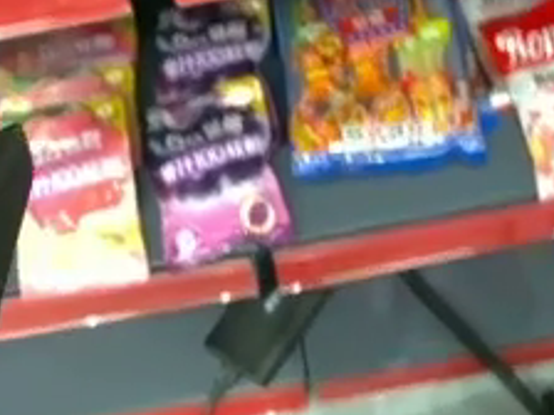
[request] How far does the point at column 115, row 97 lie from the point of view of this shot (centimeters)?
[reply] The camera is separated from the point at column 115, row 97 by 70.8 centimetres.
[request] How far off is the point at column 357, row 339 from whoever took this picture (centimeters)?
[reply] The range from the camera to the point at column 357, row 339 is 104.5 centimetres.
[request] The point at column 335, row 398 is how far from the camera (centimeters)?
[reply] From the lens, the point at column 335, row 398 is about 103.9 centimetres away.
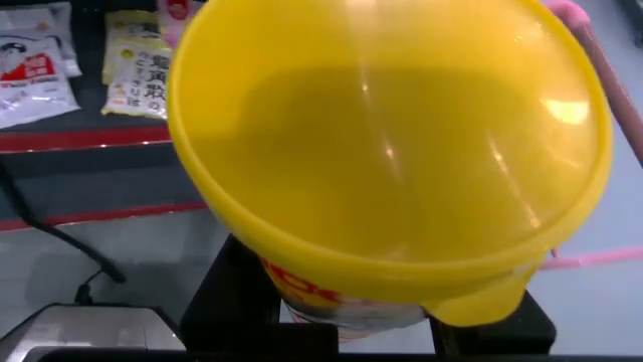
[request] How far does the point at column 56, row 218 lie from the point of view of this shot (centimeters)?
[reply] The camera is separated from the point at column 56, row 218 by 96.0 centimetres.
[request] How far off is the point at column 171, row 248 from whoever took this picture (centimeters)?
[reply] The range from the camera to the point at column 171, row 248 is 107.8 centimetres.
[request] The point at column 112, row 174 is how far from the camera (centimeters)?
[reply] From the lens, the point at column 112, row 174 is about 101.3 centimetres away.
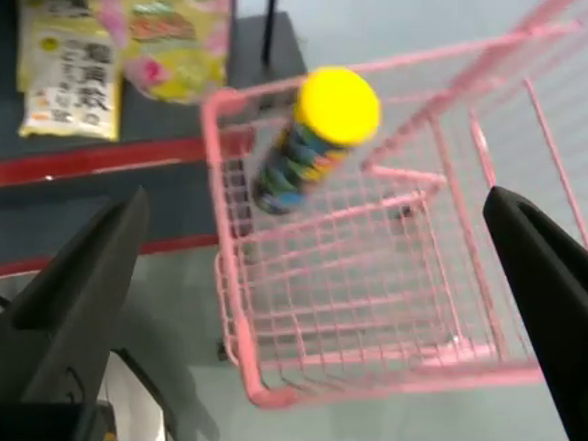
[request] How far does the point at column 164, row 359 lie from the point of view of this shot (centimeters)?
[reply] The camera is separated from the point at column 164, row 359 by 103.2 centimetres.
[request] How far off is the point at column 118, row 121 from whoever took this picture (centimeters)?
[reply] The range from the camera to the point at column 118, row 121 is 62.9 centimetres.
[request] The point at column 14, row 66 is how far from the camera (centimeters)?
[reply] From the lens, the point at column 14, row 66 is about 63.1 centimetres away.
